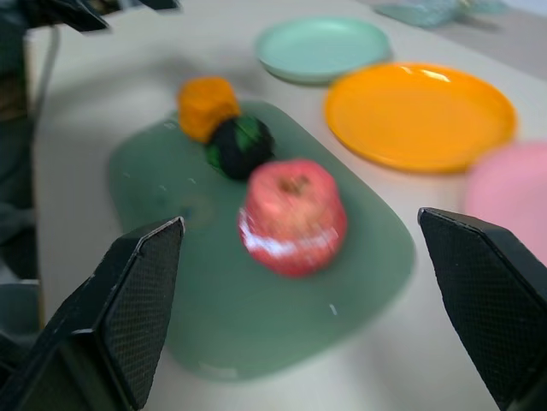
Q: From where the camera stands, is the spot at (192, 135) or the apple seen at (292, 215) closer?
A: The apple seen at (292, 215).
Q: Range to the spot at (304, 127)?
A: 38.5 cm.
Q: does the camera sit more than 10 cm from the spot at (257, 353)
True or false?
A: True.
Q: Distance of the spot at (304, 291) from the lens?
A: 24.5 cm.
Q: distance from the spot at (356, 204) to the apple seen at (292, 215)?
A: 10.7 cm.
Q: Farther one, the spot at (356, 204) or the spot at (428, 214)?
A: The spot at (356, 204).
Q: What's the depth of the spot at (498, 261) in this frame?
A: 6.7 cm.
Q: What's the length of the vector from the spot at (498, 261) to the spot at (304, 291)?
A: 18.6 cm.
